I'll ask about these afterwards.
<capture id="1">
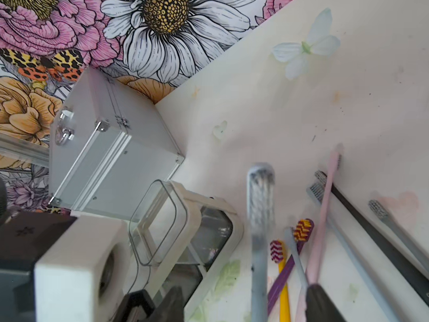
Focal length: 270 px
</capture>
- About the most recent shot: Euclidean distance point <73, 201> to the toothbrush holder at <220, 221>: 10 inches
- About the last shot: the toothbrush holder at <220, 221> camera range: 14 inches
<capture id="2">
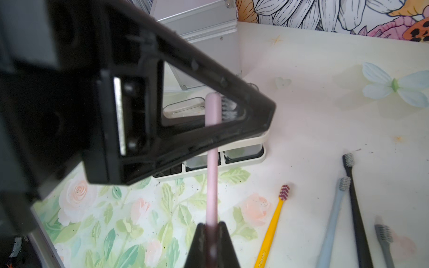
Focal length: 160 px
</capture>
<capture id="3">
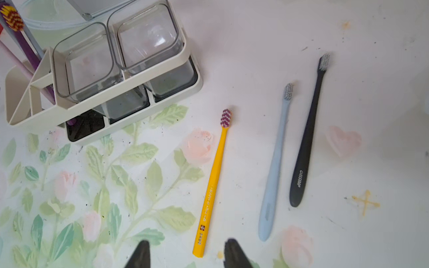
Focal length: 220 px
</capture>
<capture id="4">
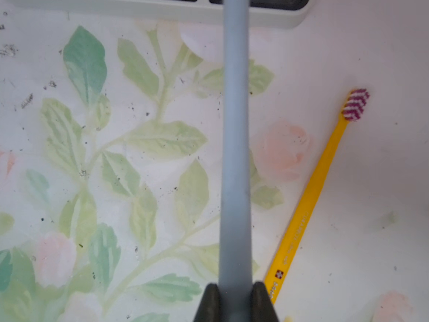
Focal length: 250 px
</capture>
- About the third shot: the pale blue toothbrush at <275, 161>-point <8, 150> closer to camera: The pale blue toothbrush at <275, 161>
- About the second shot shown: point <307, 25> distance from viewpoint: 17 inches
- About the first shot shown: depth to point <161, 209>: 14 inches
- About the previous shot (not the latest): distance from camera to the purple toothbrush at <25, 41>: 9 inches
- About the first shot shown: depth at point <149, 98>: 27 inches
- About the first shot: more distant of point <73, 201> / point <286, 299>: Point <73, 201>
